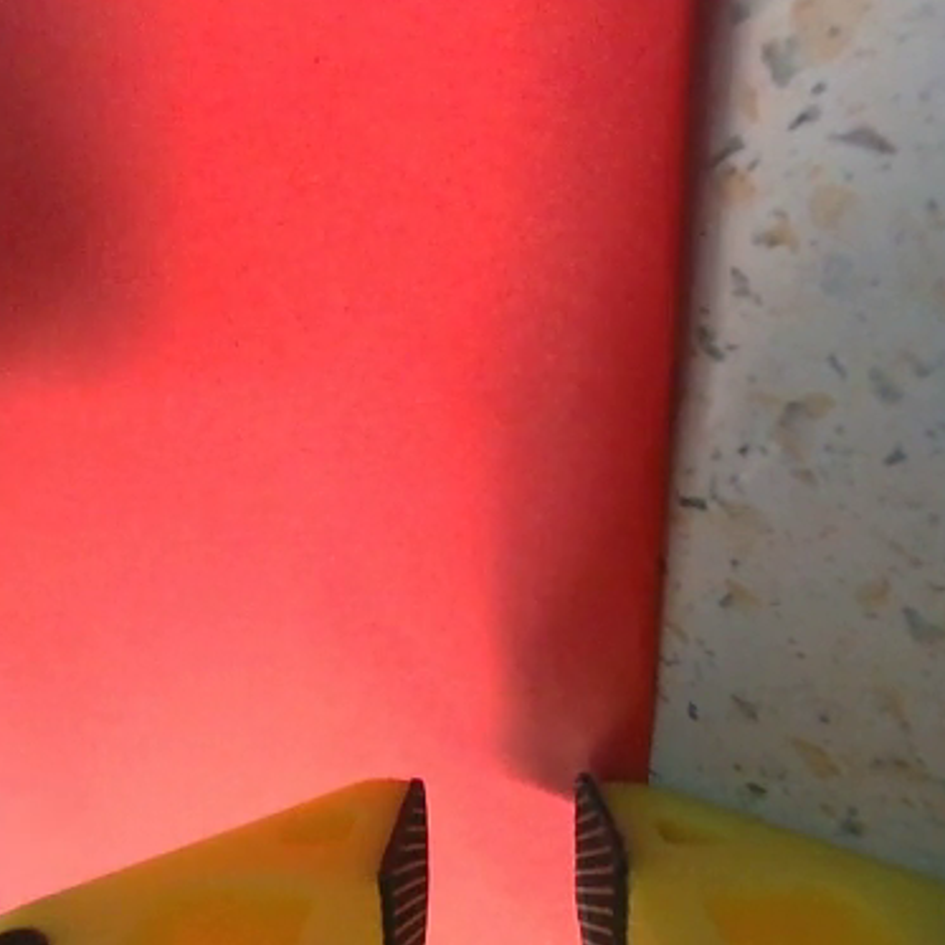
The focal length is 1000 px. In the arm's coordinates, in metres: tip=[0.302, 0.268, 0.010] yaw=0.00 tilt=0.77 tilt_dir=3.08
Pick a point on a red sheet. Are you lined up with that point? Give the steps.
Red sheet: pixel (310, 297)
Where the gripper would land if lowered straight down: (523, 812)
Offset right in the image ≈ -0.023 m
Offset up in the image ≈ 0.046 m
Image right, in the arm's axes = (cos(yaw), sin(yaw)) = (cos(0.00), sin(0.00)) = (1.000, 0.000)
Image up, in the arm's axes = (-sin(yaw), cos(yaw)) = (0.000, 1.000)
Move = offset right × image right + offset up × image up = -0.023 × (1.000, 0.000) + 0.046 × (0.000, 1.000) = (-0.023, 0.046) m
Goal = tip + move = (0.302, 0.268) + (-0.023, 0.046) = (0.279, 0.314) m
Length of the move = √((-0.023)² + 0.046²) = 0.051 m
Lined up (within 0.02 m)? 0.051 ≥ 0.02, so no
